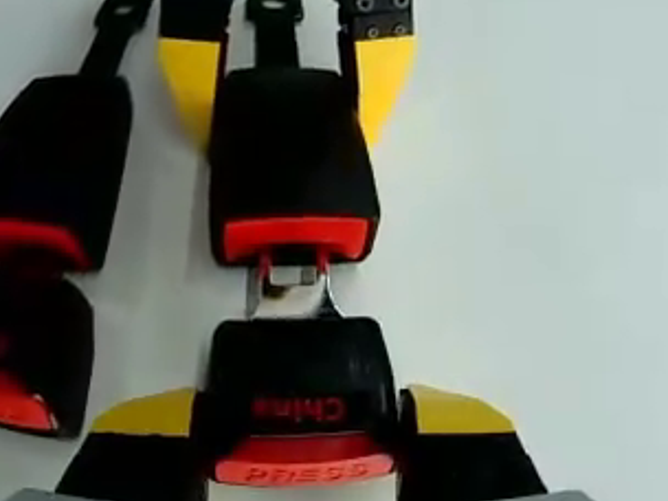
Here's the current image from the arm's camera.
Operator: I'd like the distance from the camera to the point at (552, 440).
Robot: approx. 5.4 inches
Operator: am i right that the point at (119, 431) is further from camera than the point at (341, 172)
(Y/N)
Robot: N
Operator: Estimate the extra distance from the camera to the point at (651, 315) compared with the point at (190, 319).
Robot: approx. 1.0 inches
